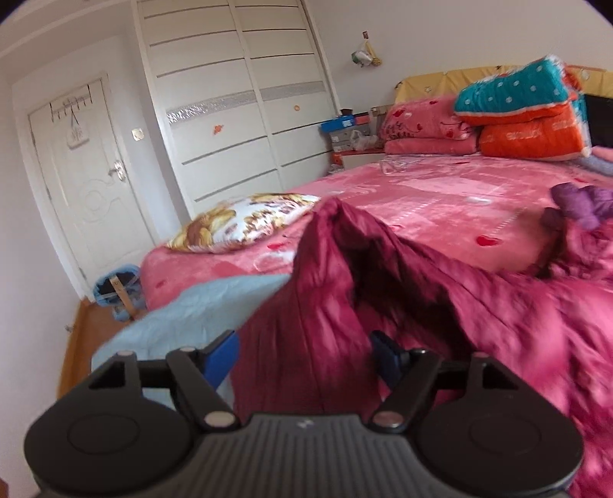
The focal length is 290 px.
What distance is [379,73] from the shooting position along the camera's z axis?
1815 mm

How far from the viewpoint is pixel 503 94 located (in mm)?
832

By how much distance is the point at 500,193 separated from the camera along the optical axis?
660mm

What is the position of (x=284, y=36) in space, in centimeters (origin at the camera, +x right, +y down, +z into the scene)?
(-18.3, -202.9, 188.3)

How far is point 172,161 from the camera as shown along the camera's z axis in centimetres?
174.5

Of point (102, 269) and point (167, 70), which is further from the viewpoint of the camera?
point (102, 269)

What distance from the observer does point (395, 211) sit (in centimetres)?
70.4

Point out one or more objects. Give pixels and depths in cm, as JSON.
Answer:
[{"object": "pink fleece bed", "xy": [440, 199], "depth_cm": 71.4}]

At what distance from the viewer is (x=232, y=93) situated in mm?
1830

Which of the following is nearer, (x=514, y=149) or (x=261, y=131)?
(x=514, y=149)

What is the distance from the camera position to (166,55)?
1476 mm

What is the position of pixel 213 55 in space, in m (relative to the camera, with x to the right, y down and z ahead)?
(-0.706, -1.629, 1.651)

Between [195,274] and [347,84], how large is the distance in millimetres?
2265

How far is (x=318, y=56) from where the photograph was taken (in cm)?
209.9

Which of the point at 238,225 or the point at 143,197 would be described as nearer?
the point at 238,225

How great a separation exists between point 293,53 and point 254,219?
85.22 inches

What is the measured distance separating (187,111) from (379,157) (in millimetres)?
1401

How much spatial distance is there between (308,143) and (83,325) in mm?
2321
